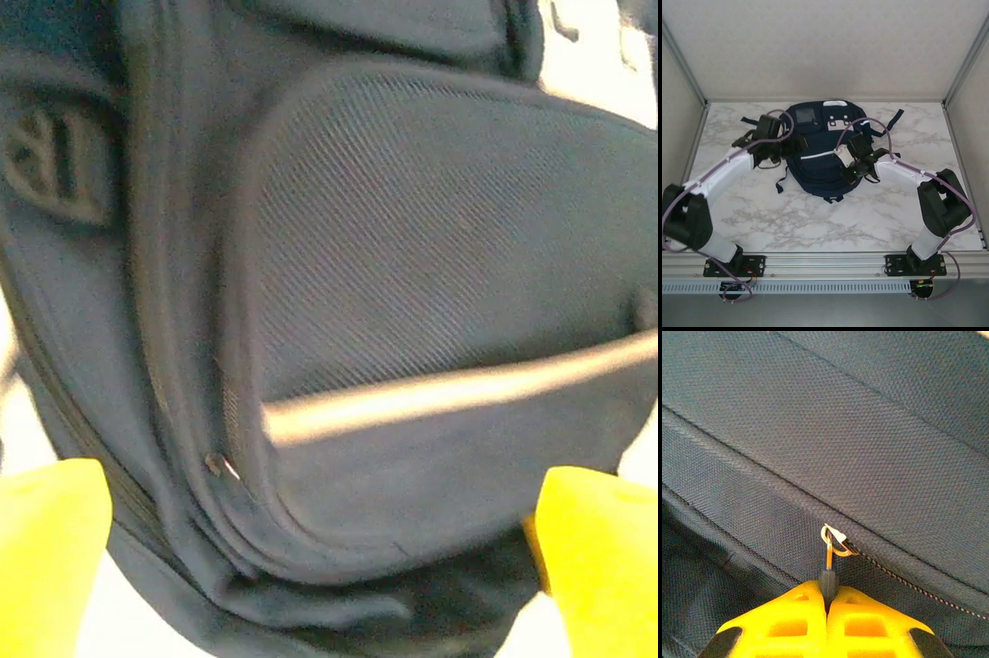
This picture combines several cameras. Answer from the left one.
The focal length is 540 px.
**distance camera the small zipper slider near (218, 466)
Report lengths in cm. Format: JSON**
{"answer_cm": 16.6}

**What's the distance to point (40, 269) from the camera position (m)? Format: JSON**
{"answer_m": 0.150}

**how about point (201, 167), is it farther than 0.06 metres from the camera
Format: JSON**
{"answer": true}

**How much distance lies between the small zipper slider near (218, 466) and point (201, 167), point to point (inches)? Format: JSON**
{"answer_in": 3.5}

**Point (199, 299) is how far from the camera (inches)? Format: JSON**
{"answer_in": 6.0}

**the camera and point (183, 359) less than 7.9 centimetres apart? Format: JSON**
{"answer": false}

